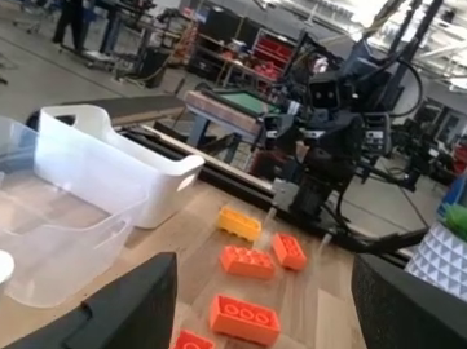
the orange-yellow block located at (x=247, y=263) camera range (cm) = 49.9
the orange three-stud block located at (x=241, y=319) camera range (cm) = 38.5
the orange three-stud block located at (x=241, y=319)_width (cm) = 3.6
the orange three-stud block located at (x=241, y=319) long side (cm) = 6.7
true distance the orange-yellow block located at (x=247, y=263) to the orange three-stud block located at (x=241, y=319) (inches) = 4.7
